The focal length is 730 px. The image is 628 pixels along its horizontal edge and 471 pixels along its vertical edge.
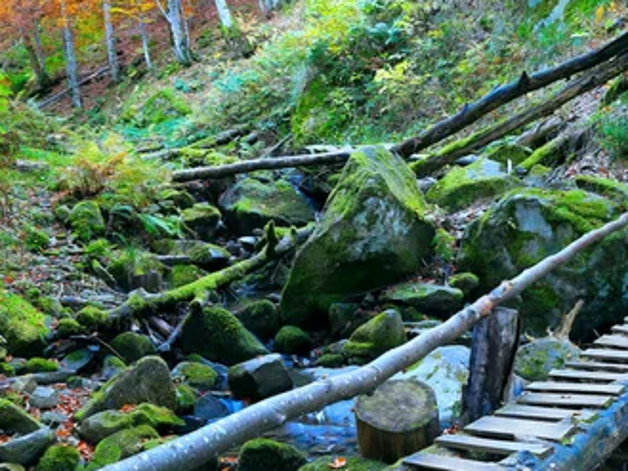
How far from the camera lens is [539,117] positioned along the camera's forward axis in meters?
13.7

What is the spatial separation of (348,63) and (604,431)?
15.9 meters

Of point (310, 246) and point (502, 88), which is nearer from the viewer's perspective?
point (310, 246)

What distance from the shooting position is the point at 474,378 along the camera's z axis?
20.3 feet

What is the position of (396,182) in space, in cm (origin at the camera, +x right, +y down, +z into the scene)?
(124, -80, 1096)

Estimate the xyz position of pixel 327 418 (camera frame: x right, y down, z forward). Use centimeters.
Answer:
(15, 211, 826)

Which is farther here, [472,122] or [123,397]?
[472,122]

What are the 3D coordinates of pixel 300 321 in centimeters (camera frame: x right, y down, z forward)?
(-20, 129, 1080)

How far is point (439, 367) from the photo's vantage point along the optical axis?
7.88 m

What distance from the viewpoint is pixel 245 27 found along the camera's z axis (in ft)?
93.6

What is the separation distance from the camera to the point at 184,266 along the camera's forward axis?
40.5ft

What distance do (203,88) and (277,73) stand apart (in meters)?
5.58

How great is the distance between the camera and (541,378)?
719 cm

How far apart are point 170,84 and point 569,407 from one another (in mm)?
24703

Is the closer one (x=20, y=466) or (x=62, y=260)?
(x=20, y=466)

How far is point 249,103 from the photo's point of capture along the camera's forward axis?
22570mm

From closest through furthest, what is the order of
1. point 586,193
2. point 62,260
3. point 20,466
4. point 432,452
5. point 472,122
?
point 432,452 → point 20,466 → point 586,193 → point 62,260 → point 472,122

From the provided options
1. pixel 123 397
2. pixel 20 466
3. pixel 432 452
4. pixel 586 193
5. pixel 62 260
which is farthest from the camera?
pixel 62 260

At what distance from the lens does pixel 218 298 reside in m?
11.7

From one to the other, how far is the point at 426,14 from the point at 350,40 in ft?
7.02

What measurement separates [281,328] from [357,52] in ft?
37.5

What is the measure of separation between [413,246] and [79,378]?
16.3 ft

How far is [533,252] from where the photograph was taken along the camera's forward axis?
30.7ft
